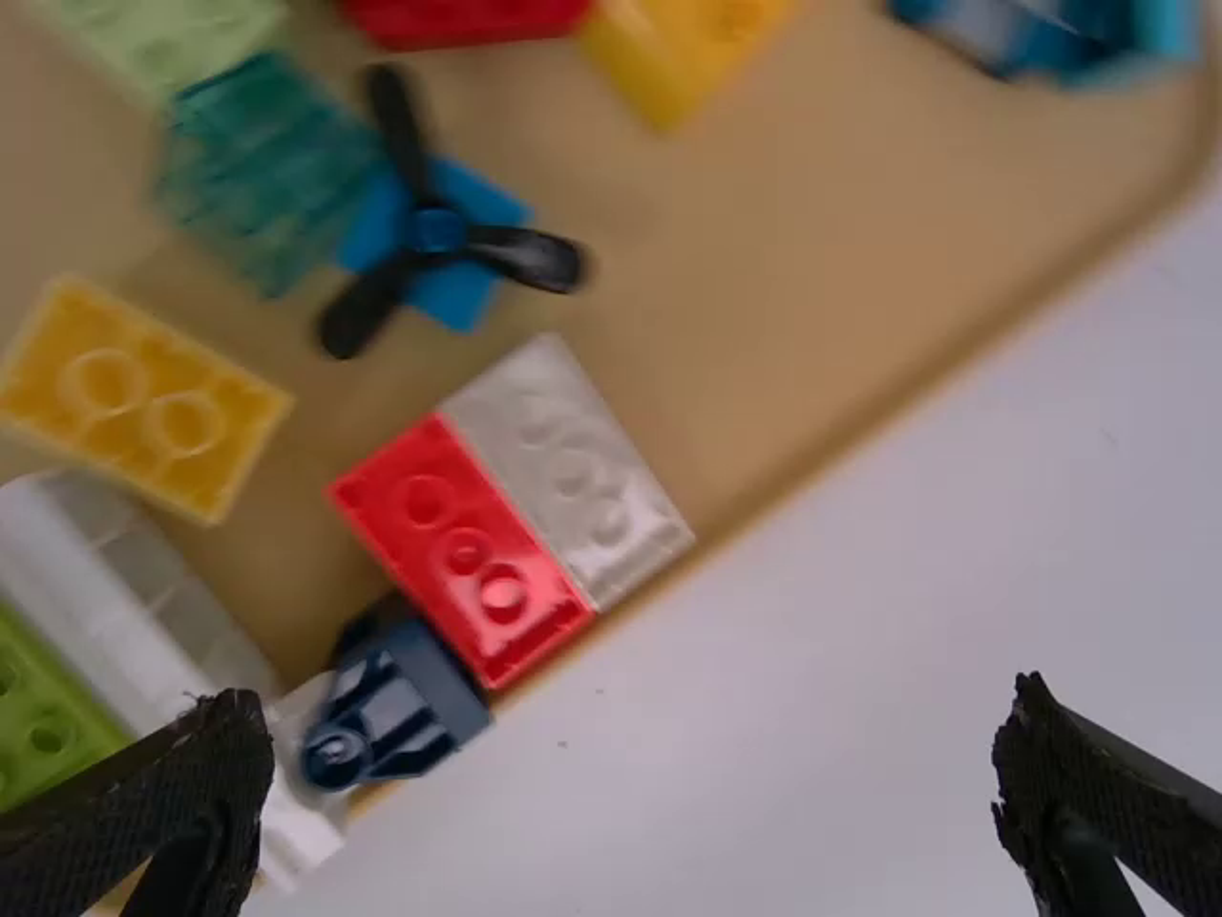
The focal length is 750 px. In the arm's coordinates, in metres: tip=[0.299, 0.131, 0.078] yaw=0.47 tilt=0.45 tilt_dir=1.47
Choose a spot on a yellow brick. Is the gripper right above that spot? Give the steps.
Yellow brick: at (144, 400)
Spot straight below the gripper: (533, 575)
Gap right in the image ≈ -0.082 m
Gap up in the image ≈ 0.044 m
Image right, in the arm's axes = (cos(yaw), sin(yaw)) = (cos(0.47), sin(0.47)) = (0.892, 0.453)
Image up, in the arm's axes = (-sin(yaw), cos(yaw)) = (-0.453, 0.892)
Move = gap right × image right + gap up × image up = -0.082 × (0.892, 0.453) + 0.044 × (-0.453, 0.892) = (-0.093, 0.002) m
New position = tip + move = (0.299, 0.131) + (-0.093, 0.002) = (0.206, 0.133) m
Length of the move = √((-0.093)² + 0.002²) = 0.093 m
Lined up (within 0.02 m)? 0.093 ≥ 0.02, so no
